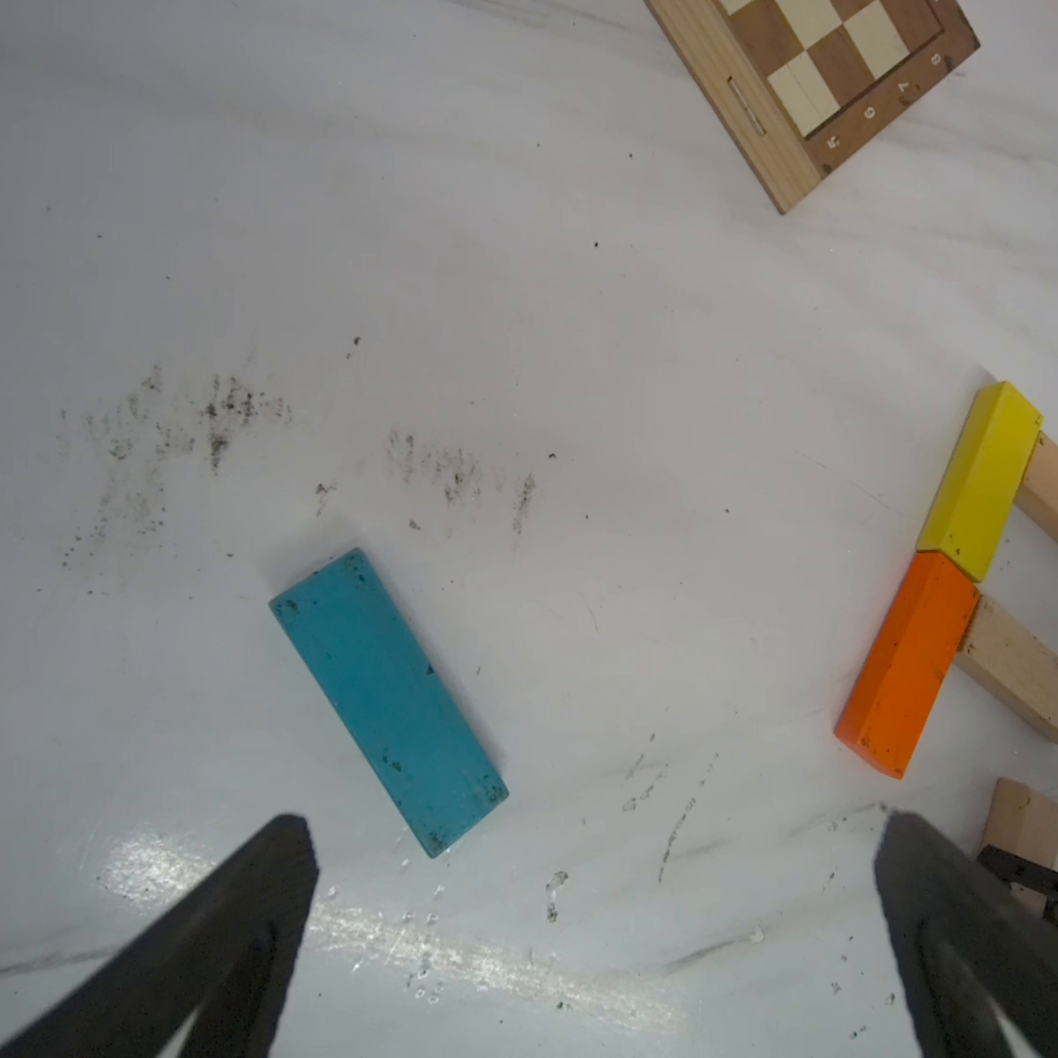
### Tell me how wide the yellow block at (984, 481) is. Roughly is fine.
3 cm

### what length is the yellow block at (984, 481)
Roughly is fine.
9 cm

### I want to know how far the yellow block at (984, 481) is from the camera. Roughly is fine.
27 cm

### Checking: how far is the orange block at (911, 665) from my camera right now? Roughly is fine.
25 cm

